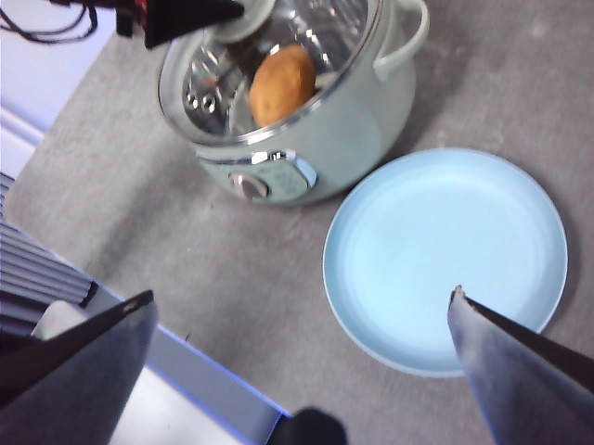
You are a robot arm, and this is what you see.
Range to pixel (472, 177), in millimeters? Around 388 mm
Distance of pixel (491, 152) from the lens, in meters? Around 0.40 m
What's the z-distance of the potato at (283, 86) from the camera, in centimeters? Around 41 cm
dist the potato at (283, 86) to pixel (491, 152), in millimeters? Around 209 mm
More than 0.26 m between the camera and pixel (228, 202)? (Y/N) Y
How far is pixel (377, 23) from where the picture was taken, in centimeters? Around 34 cm
